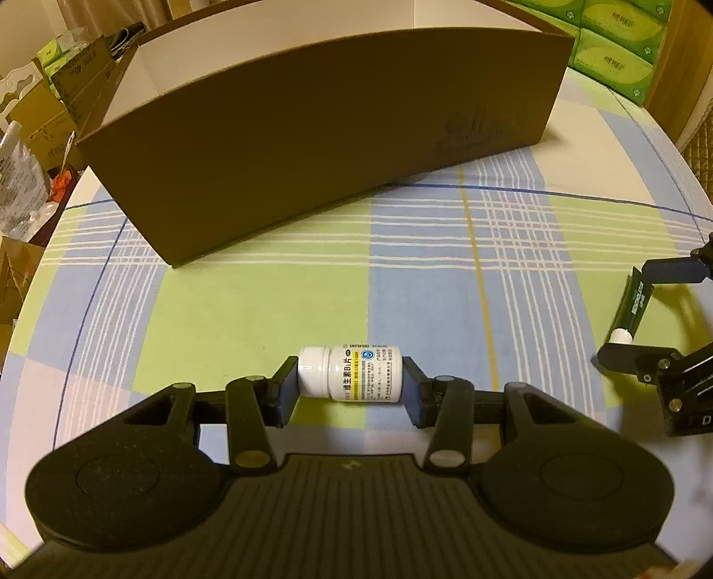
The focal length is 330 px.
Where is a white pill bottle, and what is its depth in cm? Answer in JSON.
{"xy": [352, 373], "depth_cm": 13.6}
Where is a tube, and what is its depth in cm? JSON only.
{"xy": [632, 307], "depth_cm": 15.0}
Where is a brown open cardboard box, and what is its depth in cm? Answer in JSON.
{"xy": [321, 147], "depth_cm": 18.4}
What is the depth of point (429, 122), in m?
0.197
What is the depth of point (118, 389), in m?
0.169
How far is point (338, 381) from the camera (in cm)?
13.5
